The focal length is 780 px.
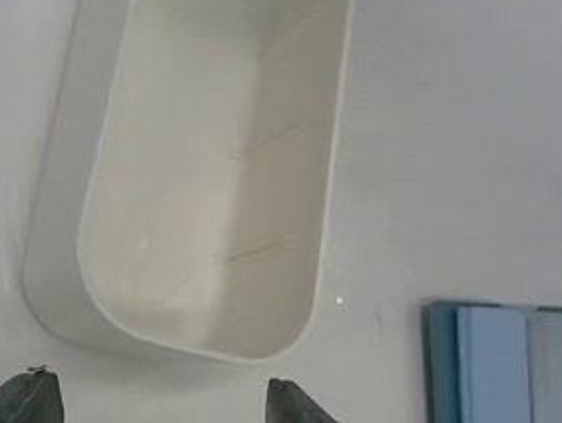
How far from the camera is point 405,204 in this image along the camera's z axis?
0.461 m

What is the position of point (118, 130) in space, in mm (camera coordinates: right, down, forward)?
(-76, -37, 365)

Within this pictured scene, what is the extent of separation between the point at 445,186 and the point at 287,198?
0.491 feet

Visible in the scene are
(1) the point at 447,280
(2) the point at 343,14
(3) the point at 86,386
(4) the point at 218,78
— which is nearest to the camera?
(3) the point at 86,386

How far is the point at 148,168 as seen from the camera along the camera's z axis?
1.214 ft

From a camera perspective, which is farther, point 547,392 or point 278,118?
point 547,392

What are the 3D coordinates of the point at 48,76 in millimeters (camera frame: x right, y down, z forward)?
(-105, -61, 351)

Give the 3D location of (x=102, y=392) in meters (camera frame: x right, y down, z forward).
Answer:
(-0.079, 0.080, 0.333)

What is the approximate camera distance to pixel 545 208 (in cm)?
53.0

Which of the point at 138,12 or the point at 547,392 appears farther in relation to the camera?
the point at 547,392

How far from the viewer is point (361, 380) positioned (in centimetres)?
41.8

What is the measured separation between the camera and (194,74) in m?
0.395

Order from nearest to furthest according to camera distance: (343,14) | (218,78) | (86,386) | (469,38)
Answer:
1. (86,386)
2. (343,14)
3. (218,78)
4. (469,38)

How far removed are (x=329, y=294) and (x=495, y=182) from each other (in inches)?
6.00

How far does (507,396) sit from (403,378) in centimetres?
6.7

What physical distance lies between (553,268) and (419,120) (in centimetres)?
13.7

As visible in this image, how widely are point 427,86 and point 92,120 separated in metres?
0.248

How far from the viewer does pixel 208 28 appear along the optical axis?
0.405m

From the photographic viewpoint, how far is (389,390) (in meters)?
0.427

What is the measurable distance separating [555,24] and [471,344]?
0.819 ft

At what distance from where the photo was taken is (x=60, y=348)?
326mm

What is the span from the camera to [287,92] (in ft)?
1.289

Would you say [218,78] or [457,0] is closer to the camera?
[218,78]
